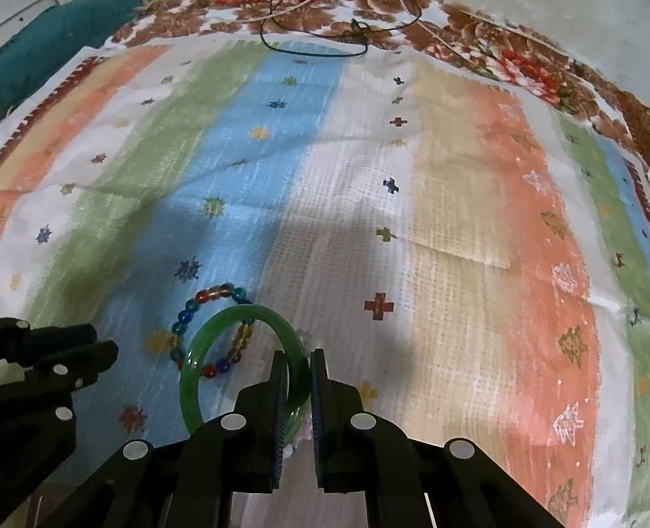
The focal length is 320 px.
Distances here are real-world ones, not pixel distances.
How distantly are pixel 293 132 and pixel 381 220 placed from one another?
14.2cm

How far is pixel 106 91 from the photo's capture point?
1.229 ft

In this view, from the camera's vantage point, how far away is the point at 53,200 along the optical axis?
0.813ft

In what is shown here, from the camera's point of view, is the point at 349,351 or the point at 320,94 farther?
the point at 320,94

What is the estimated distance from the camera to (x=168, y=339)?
0.641 ft

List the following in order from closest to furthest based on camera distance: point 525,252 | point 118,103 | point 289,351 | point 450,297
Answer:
point 289,351
point 450,297
point 525,252
point 118,103

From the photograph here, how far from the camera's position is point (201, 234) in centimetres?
23.9

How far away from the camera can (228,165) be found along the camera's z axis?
0.280 m

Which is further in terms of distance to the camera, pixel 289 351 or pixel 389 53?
pixel 389 53

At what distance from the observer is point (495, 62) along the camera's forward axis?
475 millimetres

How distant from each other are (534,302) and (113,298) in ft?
1.127

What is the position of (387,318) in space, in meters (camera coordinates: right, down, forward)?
(0.043, 0.036, 0.209)

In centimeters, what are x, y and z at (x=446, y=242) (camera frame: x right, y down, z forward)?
(10.0, -1.8, 24.6)

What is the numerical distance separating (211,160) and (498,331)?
29.4 centimetres

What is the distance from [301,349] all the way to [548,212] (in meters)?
0.322

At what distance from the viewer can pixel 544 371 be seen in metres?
0.197

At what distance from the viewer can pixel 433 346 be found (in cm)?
20.2

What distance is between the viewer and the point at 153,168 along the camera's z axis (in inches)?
10.92

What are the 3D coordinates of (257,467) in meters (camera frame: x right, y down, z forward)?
(-0.015, 0.047, 0.061)

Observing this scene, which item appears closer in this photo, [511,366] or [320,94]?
[511,366]

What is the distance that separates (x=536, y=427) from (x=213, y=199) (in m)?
0.321

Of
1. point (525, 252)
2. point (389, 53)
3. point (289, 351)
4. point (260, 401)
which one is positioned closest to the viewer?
point (260, 401)

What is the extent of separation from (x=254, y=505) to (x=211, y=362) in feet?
0.317
